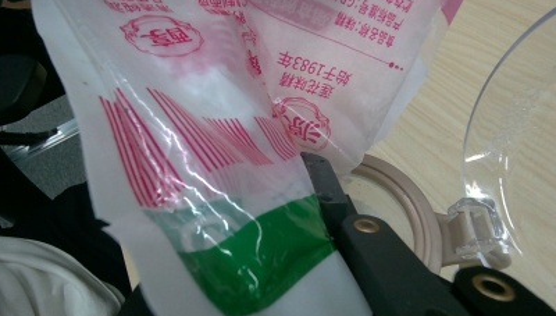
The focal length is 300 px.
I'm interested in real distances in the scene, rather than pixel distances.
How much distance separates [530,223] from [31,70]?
1.478ft

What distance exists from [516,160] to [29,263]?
421mm

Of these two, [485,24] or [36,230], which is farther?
[36,230]

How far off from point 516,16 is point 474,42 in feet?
0.17

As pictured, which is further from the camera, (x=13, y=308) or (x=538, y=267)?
(x=13, y=308)

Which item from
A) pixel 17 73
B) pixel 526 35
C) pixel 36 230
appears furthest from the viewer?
pixel 36 230

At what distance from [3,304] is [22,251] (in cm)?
4.7

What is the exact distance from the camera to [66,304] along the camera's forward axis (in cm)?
27.8

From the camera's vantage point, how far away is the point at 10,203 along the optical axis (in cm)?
38.8

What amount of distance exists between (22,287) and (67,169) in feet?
3.73

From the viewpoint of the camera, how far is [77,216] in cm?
34.3

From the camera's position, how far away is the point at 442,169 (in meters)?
0.23

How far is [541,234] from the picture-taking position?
0.19 m

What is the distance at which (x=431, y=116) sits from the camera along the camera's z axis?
9.84 inches

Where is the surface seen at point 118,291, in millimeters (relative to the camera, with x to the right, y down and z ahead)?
(-174, 146, 324)

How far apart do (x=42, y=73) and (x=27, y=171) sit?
48.58 inches

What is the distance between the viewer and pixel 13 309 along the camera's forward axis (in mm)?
255

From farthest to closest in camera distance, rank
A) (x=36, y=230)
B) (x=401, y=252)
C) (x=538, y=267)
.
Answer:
(x=36, y=230), (x=538, y=267), (x=401, y=252)

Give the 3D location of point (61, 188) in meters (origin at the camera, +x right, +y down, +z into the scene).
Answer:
(-0.852, 0.121, 1.165)

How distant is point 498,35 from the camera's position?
284 mm

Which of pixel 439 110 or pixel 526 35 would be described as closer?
pixel 439 110

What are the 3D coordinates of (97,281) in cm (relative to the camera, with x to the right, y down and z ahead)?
(-18.4, 12.7, 30.3)

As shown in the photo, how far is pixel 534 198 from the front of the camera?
0.666ft
